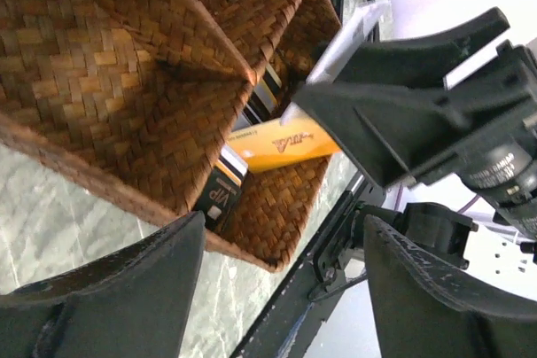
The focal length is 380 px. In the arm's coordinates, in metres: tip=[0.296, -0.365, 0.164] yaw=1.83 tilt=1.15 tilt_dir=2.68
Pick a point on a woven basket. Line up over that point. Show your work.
Woven basket: at (97, 58)
Spot straight below the gripper: (99, 186)
Error right in the image: about 0.006 m
Error up in the image: about 0.075 m
Image right, in the arm's axes = (cos(yaw), sin(yaw)) = (cos(1.83), sin(1.83)) = (-0.256, 0.967)
Image up, in the arm's axes = (-sin(yaw), cos(yaw)) = (-0.967, -0.256)
Move = error right * image right + error up * image up = 0.006 * (-0.256, 0.967) + 0.075 * (-0.967, -0.256) = (-0.074, -0.013) m
Target = tip + move = (0.296, -0.365) + (-0.074, -0.013) = (0.222, -0.378) m
Length of the move = sqrt((-0.074)^2 + (-0.013)^2) = 0.075 m
Already lined up (within 0.02 m)? 0.075 >= 0.02, so no
